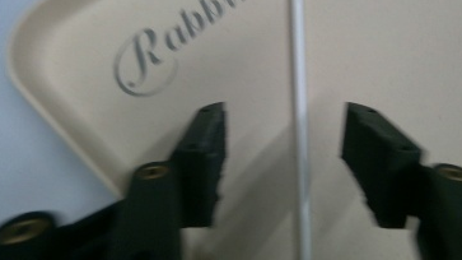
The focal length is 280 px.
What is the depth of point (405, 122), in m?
0.137
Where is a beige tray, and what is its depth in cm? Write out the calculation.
Pixel: (119, 65)
Edges: (39, 110), (290, 104)
Span in pixels = sqrt((290 - 39)^2 + (110 - 104)^2) = 251 px
Actual span ≈ 10.6 cm
Depth = focal length * actual span / span in pixels = 280 * 10.6 / 251 = 11.8 cm
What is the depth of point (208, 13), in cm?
14.9
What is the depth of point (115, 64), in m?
0.131
